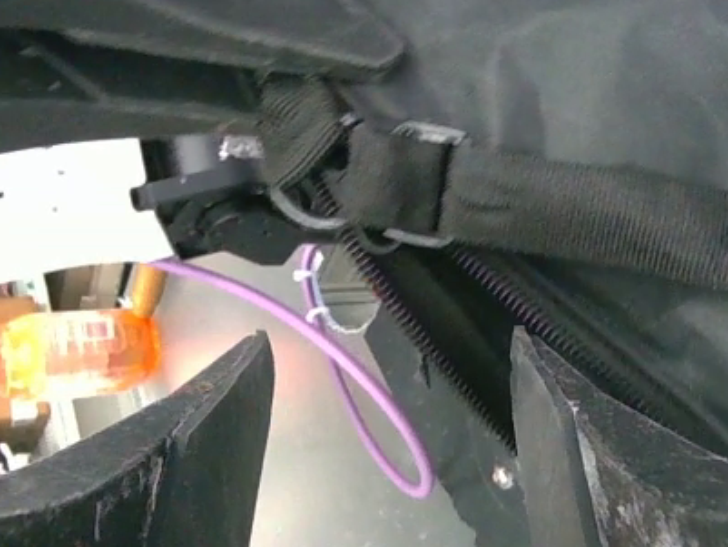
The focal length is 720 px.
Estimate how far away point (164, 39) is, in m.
0.139
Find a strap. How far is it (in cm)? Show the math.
Location: (652, 224)
Edges: (662, 277), (672, 179)
Size in pixels = sqrt((672 - 662)^2 + (277 - 179)^2) = 99 px
Physical size ≈ 1.8 cm
Depth = focal length * physical size / size in pixels = 720 * 1.8 / 99 = 13.1 cm
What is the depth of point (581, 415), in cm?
9.7
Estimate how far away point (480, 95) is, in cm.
14.9
